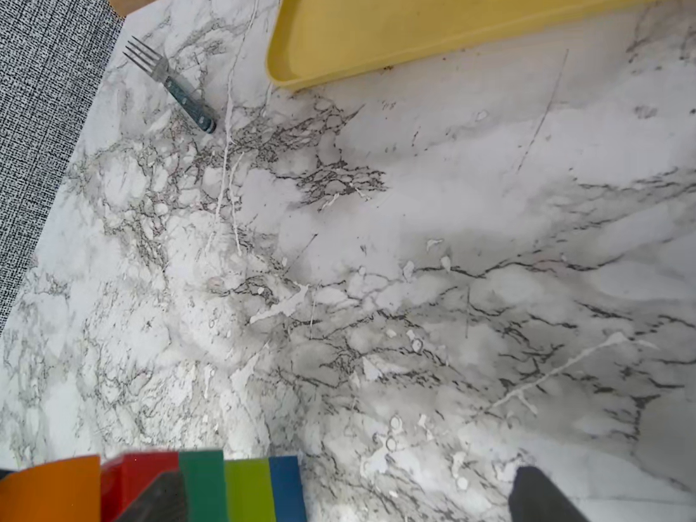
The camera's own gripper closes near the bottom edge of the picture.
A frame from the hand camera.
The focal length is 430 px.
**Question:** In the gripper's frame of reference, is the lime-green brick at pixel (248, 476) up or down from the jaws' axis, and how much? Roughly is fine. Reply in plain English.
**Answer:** In gripper coordinates, the vertical correction needed to align with the lime-green brick at pixel (248, 476) is 7 cm down.

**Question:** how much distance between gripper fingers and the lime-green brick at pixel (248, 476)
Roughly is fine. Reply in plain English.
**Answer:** The gap between the jaw tips and the lime-green brick at pixel (248, 476) is about 10 cm.

